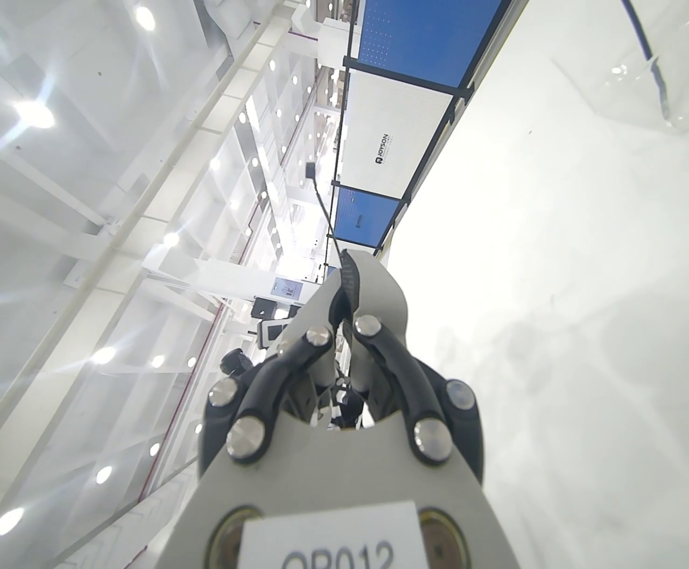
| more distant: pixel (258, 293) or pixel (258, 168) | pixel (258, 168) |
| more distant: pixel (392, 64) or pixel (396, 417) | pixel (392, 64) |
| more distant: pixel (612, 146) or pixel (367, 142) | pixel (367, 142) |
